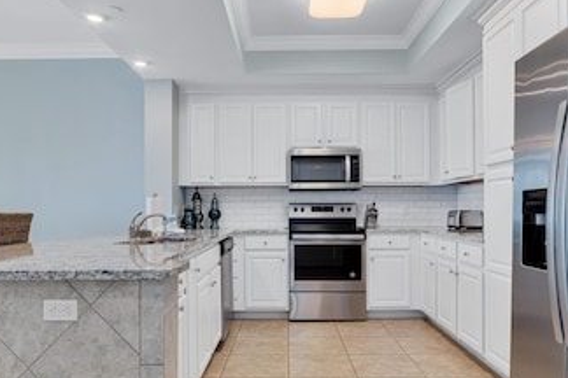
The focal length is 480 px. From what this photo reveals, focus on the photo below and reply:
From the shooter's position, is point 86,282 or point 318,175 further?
point 318,175

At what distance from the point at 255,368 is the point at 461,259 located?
176 cm

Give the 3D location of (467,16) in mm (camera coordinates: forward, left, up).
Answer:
(3247, -1227, 1146)

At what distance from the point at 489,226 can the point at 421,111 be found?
2275mm

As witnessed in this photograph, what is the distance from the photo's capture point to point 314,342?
397 centimetres

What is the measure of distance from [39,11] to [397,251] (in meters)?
3.97

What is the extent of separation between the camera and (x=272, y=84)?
493 cm

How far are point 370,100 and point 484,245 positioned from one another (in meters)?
2.38

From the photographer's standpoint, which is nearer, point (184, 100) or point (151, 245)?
point (151, 245)

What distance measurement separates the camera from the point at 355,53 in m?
4.54

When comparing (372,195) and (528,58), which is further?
(372,195)

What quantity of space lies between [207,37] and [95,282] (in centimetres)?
244

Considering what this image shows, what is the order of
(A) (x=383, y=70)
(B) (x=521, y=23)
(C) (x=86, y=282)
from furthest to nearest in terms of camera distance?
(A) (x=383, y=70)
(B) (x=521, y=23)
(C) (x=86, y=282)

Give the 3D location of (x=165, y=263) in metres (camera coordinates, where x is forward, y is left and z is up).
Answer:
(1.78, 0.45, -0.28)

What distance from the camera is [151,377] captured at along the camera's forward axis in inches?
62.5

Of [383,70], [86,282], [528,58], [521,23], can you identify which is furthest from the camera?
[383,70]

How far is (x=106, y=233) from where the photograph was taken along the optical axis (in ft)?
16.7

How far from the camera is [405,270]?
474cm

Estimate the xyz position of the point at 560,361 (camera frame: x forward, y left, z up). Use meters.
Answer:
(1.69, -1.00, -0.63)

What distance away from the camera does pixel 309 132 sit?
200 inches

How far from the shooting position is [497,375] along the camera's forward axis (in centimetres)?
311

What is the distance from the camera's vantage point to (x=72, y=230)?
16.7 ft

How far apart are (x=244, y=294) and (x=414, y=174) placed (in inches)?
85.8
